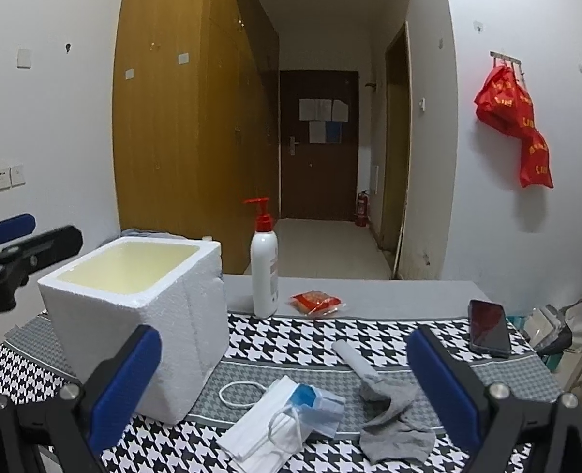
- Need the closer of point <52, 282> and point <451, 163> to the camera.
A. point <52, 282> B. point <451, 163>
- A
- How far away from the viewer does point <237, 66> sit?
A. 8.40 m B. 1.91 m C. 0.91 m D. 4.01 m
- B
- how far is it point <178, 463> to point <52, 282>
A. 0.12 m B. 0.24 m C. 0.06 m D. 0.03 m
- B
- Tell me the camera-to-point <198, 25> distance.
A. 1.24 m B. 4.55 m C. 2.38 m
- A
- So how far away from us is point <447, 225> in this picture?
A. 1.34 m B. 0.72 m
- A
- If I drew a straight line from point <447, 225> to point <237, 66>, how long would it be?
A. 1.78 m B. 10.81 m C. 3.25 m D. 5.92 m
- A
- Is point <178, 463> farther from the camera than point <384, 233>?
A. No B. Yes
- A
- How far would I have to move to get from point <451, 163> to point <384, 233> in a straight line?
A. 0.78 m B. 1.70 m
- B
